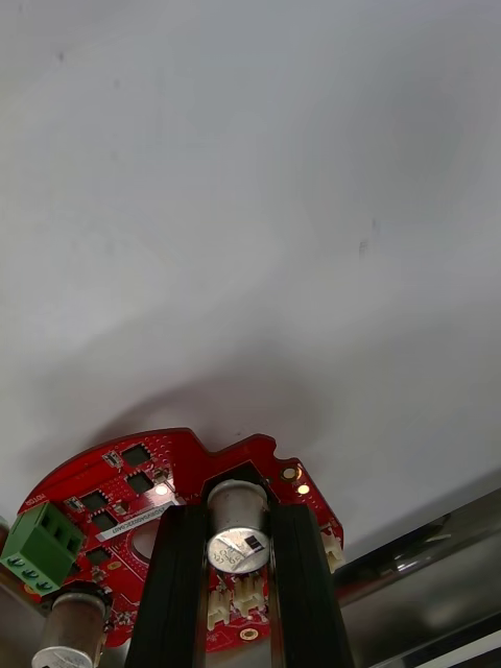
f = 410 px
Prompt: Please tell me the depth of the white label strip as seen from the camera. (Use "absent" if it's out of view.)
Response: 11.6 cm

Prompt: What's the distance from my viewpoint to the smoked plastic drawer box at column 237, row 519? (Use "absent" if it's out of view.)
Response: absent

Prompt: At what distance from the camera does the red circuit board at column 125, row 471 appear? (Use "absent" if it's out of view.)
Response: 11.0 cm

